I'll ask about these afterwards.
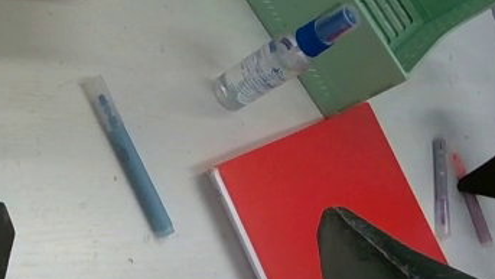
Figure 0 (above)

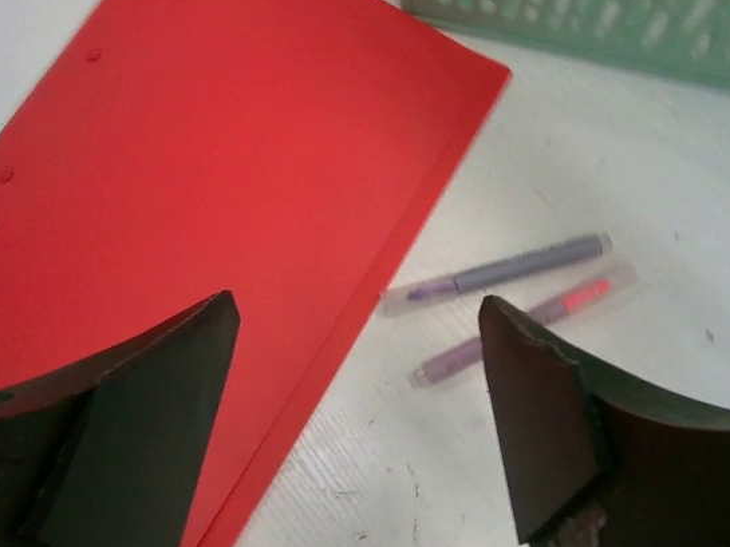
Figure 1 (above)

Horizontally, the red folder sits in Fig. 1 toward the left.
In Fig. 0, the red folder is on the right.
